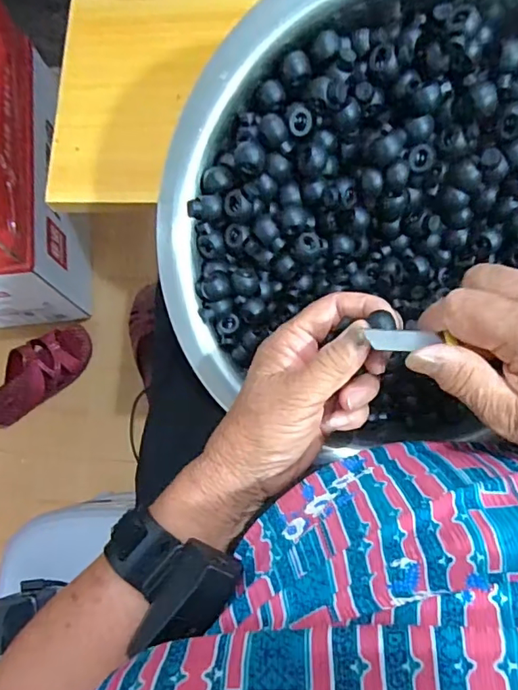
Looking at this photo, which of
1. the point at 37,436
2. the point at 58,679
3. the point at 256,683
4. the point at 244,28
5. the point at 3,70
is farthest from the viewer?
the point at 37,436

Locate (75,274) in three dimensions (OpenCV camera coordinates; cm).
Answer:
(-32.1, -11.2, 92.9)

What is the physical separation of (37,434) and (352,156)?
30.59 inches

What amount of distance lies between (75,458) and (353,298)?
74.6cm

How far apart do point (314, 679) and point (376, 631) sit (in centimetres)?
2.8

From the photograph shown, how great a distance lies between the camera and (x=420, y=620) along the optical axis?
164mm

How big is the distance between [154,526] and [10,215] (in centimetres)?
62.6

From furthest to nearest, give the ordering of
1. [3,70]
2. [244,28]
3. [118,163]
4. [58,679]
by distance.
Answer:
[3,70]
[118,163]
[244,28]
[58,679]

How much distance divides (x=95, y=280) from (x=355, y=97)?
74.2cm

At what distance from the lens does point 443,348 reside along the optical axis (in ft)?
0.841

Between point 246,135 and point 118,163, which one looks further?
point 118,163

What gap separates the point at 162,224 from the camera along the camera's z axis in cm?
33.7

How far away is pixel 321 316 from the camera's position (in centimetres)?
30.3

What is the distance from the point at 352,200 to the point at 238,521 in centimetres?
20.9

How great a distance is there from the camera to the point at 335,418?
30.4 cm

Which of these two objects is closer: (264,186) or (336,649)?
(336,649)

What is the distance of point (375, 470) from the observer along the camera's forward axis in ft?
0.880

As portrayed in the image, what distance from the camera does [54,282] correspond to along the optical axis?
854mm

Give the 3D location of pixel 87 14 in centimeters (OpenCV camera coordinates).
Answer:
(-14.3, -26.5, 48.5)

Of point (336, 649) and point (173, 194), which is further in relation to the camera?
point (173, 194)

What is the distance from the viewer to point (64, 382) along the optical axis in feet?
3.038

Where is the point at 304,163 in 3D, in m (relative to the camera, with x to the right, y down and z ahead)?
(0.026, -0.101, 0.325)

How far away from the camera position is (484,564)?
0.640 ft
